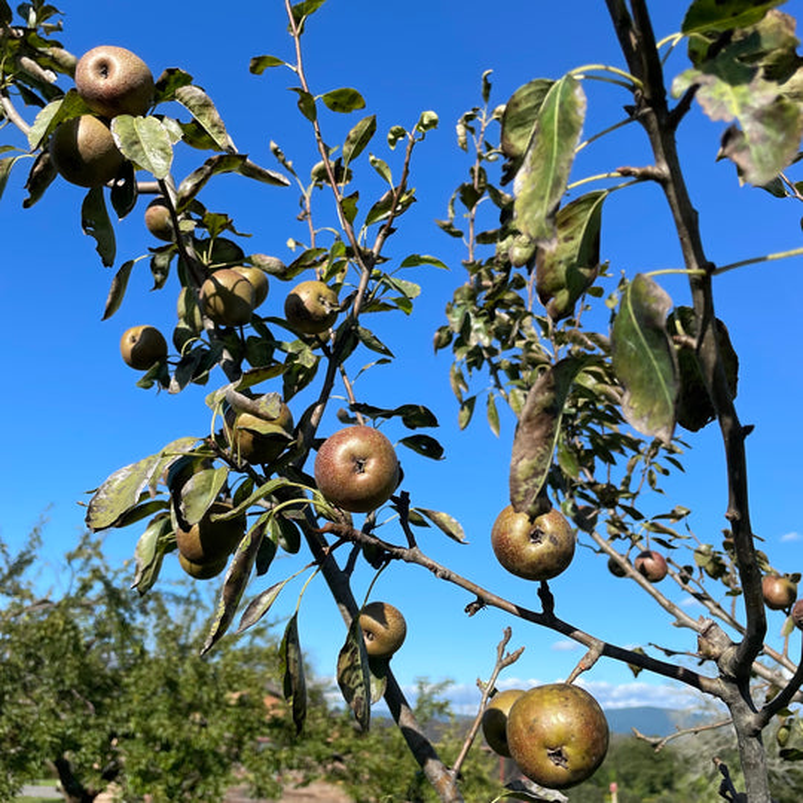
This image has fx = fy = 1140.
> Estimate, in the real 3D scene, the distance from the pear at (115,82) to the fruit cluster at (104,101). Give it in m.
0.016 m.
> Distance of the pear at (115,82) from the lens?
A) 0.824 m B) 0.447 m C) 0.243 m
A
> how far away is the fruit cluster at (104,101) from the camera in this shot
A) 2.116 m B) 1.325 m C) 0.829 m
C
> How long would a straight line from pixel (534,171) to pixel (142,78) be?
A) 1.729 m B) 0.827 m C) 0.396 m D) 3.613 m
C
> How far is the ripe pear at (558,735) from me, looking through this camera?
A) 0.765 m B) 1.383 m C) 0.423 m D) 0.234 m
A
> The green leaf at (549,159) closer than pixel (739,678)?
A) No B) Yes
B
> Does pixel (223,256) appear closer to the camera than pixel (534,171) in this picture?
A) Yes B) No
B
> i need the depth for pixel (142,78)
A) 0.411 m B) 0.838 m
B
